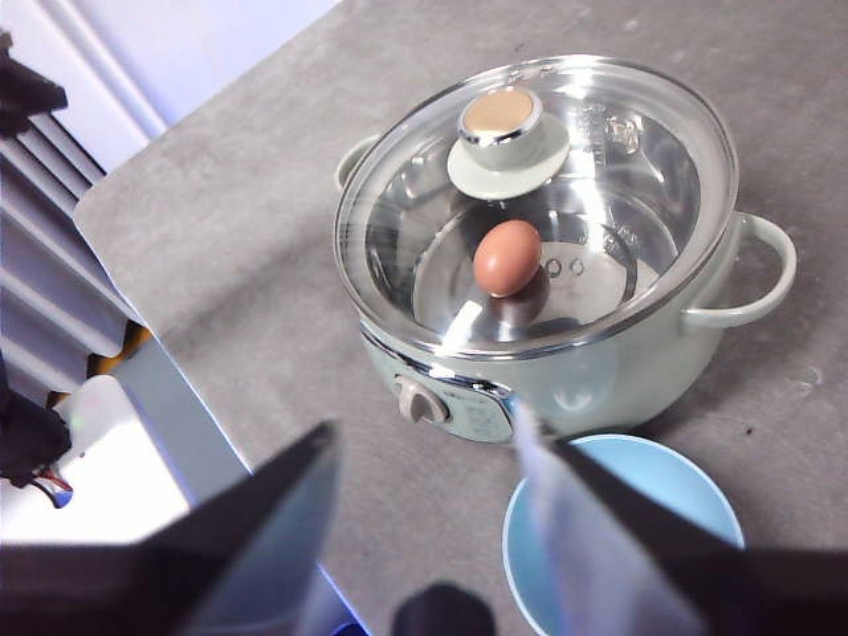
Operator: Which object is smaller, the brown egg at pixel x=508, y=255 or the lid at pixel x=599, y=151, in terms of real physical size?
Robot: brown egg
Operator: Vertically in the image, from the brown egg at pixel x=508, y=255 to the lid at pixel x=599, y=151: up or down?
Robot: up
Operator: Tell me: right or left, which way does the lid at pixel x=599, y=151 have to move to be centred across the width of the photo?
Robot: left
